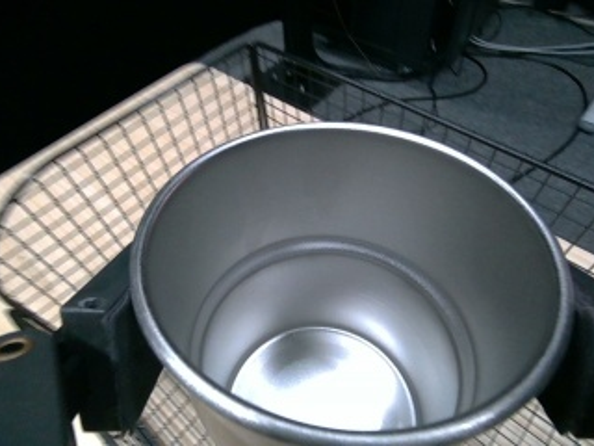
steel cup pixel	(349, 287)
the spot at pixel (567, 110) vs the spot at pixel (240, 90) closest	The spot at pixel (240, 90)
